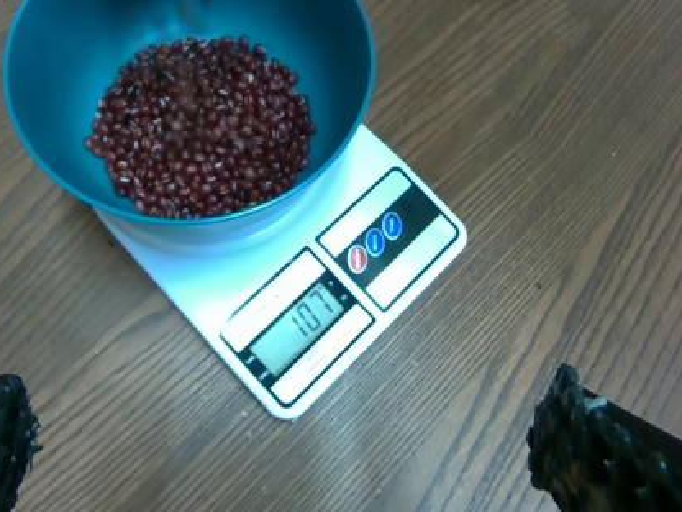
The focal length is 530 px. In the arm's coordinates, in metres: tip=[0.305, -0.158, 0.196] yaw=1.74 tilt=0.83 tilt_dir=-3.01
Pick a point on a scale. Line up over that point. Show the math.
Scale: pixel (333, 307)
Where the gripper would land: (278, 418)
Offset right in the image ≈ 0.029 m
Offset up in the image ≈ 0.058 m
Image right, in the arm's axes = (cos(yaw), sin(yaw)) = (cos(1.74), sin(1.74)) = (-0.168, 0.986)
Image up, in the arm's axes = (-sin(yaw), cos(yaw)) = (-0.986, -0.168)
Move = offset right × image right + offset up × image up = 0.029 × (-0.168, 0.986) + 0.058 × (-0.986, -0.168) = (-0.062, 0.019) m
Goal = tip + move = (0.305, -0.158) + (-0.062, 0.019) = (0.243, -0.139) m
Distance to move = √((-0.062)² + 0.019²) = 0.065 m
Lined up before the move (within 0.02 m)? 0.065 ≥ 0.02, so no
